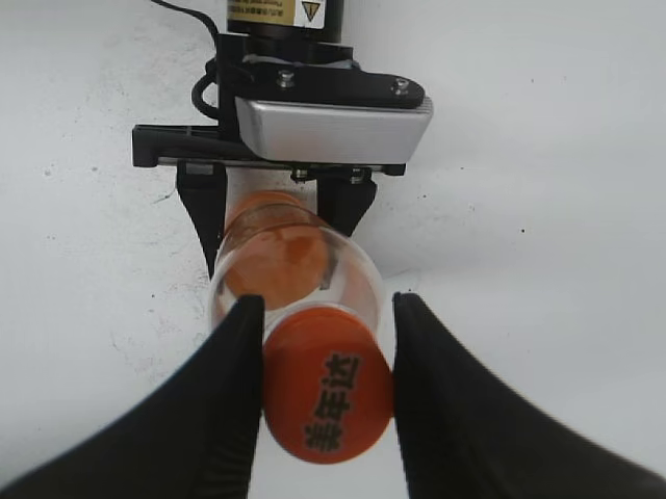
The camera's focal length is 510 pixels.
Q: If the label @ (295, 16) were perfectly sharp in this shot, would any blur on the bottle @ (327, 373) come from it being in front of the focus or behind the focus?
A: In front of the focus
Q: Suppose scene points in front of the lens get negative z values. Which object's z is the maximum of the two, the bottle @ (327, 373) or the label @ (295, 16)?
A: The bottle
